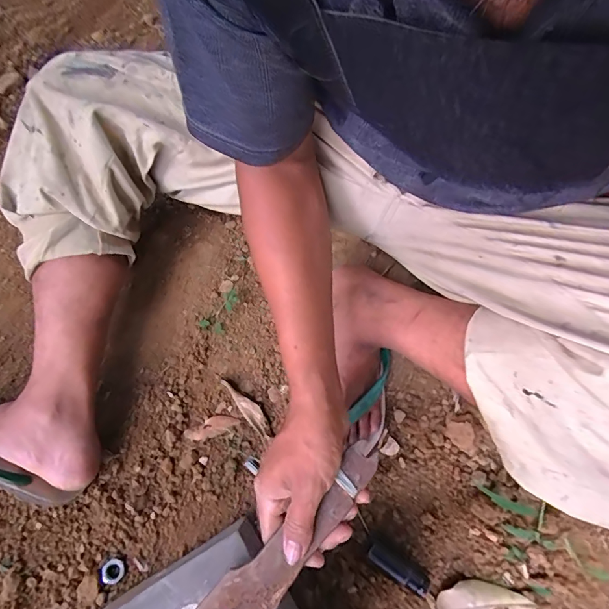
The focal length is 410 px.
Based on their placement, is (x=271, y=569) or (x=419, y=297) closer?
(x=271, y=569)

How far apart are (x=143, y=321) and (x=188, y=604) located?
1.120ft

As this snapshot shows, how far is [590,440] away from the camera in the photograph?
30.5 cm

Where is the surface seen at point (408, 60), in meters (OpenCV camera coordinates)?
(0.044, -0.109, 0.189)

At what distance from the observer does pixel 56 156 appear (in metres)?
0.42

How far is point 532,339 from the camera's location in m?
0.34

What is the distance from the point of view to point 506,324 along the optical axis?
1.199ft

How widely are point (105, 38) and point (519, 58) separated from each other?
796 millimetres

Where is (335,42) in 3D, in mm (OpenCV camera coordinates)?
(15, -135, 214)

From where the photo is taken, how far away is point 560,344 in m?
0.33

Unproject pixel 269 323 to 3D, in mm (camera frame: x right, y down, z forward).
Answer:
(-52, 26, 572)

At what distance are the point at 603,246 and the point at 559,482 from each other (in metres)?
0.18

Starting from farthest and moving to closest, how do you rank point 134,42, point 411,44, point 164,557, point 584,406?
point 134,42
point 164,557
point 584,406
point 411,44

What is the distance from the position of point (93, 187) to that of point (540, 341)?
448mm

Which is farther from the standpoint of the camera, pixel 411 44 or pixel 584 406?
pixel 584 406

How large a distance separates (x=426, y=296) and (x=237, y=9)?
0.33 meters

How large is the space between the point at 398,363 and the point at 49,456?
0.45m

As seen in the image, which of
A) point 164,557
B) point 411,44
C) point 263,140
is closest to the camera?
point 411,44

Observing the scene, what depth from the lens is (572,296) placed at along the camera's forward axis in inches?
13.18

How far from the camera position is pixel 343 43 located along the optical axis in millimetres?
211

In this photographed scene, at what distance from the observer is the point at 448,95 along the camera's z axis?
187 mm

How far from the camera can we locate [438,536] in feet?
1.74

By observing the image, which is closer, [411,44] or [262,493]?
[411,44]
